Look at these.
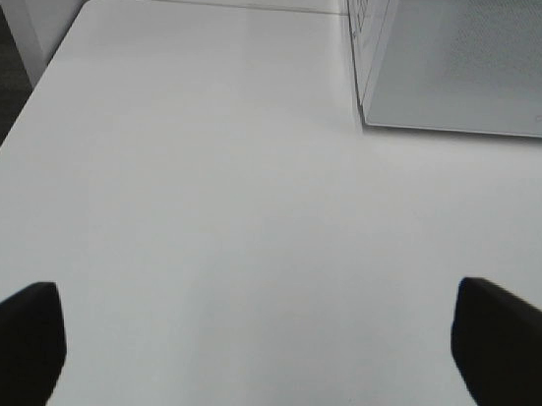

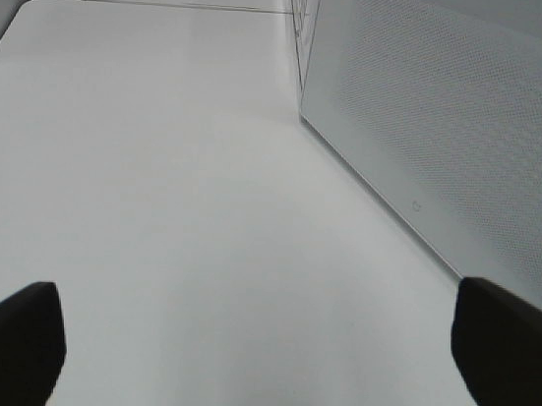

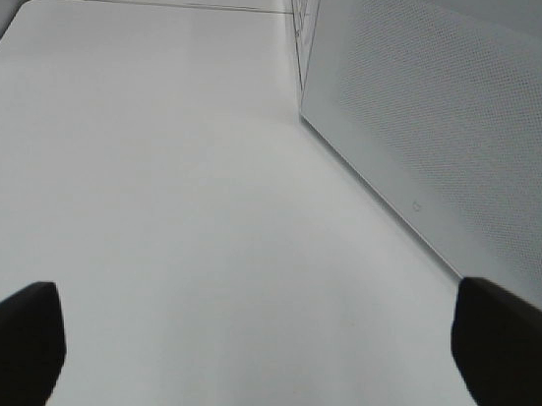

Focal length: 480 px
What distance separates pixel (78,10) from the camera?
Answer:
It's roughly 62.9 cm from the lens.
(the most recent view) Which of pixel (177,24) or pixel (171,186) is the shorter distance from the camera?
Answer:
Pixel (171,186) is nearer.
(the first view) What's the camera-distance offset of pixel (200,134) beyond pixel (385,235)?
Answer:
7.1 cm, approximately.
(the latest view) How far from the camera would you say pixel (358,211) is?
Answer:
Close to 44.6 cm.
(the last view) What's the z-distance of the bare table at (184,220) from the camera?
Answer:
Looks like 42.4 cm.
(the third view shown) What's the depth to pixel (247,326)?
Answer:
Pixel (247,326) sits about 36.4 cm away.
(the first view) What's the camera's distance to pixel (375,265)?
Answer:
Close to 41.1 cm.
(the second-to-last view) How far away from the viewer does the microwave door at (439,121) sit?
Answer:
Depth: 35.3 cm.
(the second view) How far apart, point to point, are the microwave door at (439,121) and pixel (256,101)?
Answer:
23.6 cm or so.
